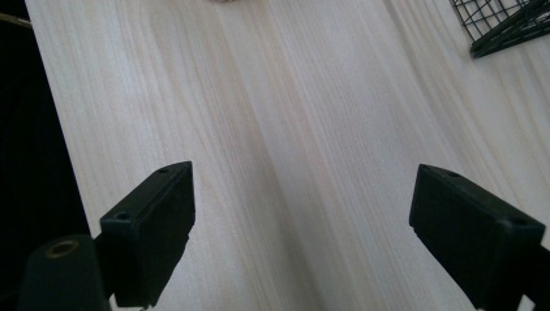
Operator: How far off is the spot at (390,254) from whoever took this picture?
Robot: around 15.4 centimetres
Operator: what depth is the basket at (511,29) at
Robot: around 14.2 centimetres
